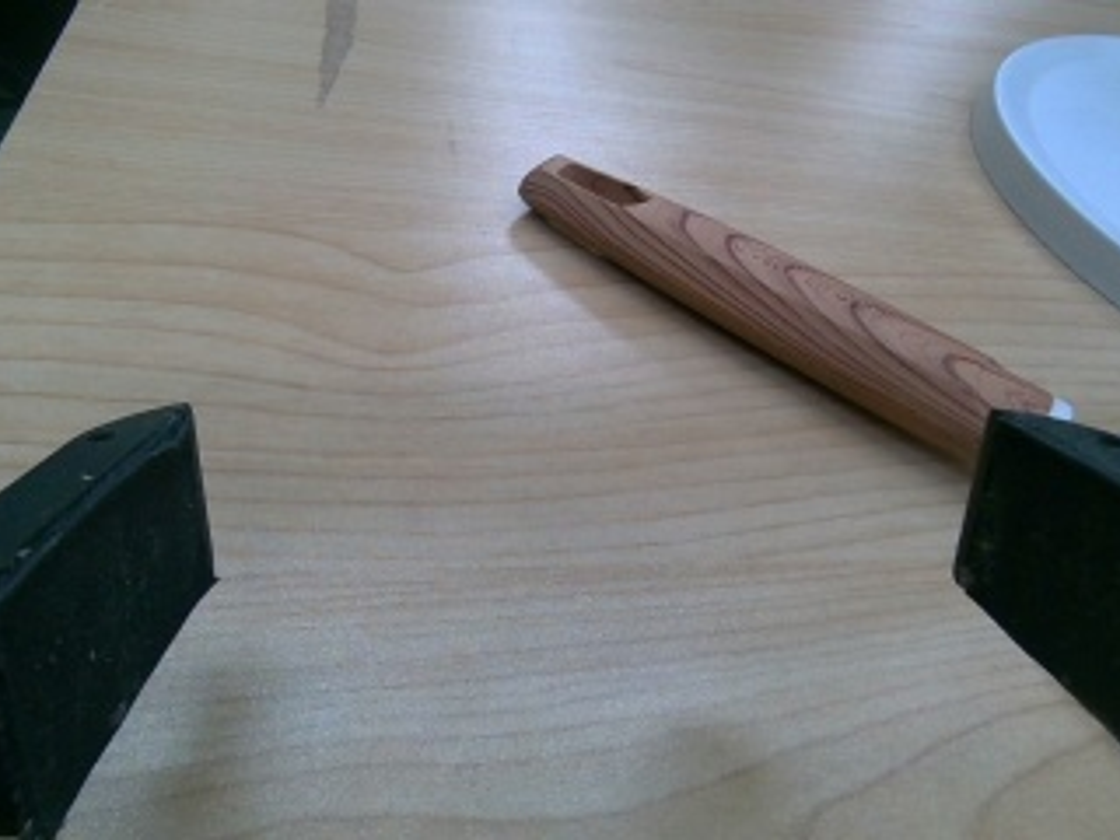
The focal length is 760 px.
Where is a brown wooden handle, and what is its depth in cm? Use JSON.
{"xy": [827, 327], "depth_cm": 15.1}
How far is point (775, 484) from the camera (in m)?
0.14
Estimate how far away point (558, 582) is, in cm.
12.5
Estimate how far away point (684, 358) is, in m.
0.16
